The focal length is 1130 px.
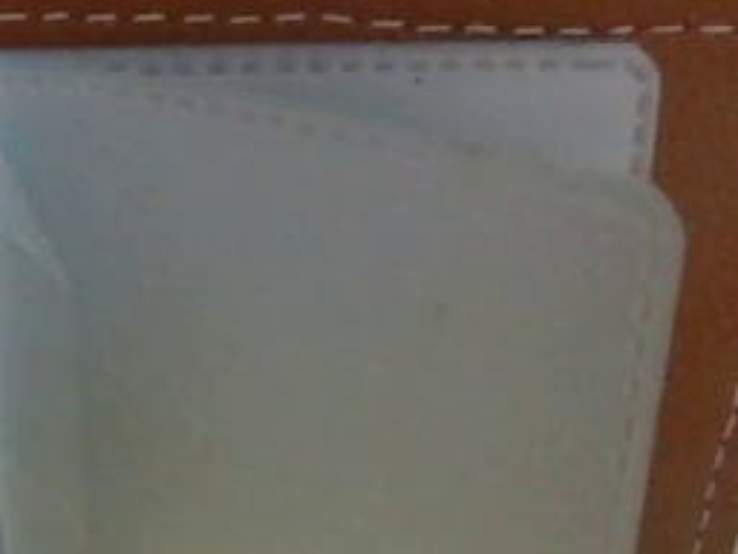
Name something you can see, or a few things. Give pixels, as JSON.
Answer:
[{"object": "see-through sleeve", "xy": [318, 431]}]

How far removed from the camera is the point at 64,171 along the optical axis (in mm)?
70

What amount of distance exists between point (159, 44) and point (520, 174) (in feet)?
0.081

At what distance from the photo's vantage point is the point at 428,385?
0.075m

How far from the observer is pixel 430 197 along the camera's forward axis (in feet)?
0.238

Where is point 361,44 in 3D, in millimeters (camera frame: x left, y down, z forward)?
(1, -15, 73)

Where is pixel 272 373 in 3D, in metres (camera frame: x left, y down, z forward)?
(0.006, 0.006, 0.074)

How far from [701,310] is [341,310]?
32 millimetres

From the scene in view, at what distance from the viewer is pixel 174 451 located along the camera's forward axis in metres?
0.076

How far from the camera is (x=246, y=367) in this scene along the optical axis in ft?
0.243

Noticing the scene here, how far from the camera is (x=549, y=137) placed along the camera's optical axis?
0.075 meters

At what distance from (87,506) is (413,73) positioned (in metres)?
0.037

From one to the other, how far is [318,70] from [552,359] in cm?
2.4

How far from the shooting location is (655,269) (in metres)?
0.074

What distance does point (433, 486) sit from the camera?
0.252ft
